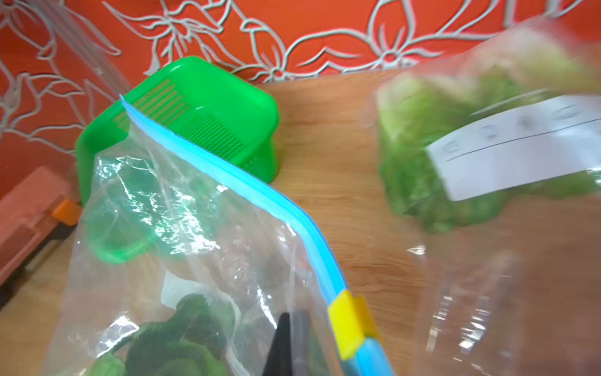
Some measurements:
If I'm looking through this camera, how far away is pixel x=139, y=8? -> Approx. 0.542 metres
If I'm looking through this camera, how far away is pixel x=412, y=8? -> Approx. 0.397 metres
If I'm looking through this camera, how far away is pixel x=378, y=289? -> Approx. 0.262 metres
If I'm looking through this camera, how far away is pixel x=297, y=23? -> Approx. 0.470 metres
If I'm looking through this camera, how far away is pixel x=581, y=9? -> Approx. 0.347 metres
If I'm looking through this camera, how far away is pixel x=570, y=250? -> Approx. 0.232 metres
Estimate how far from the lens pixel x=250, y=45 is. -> Approx. 0.534 metres
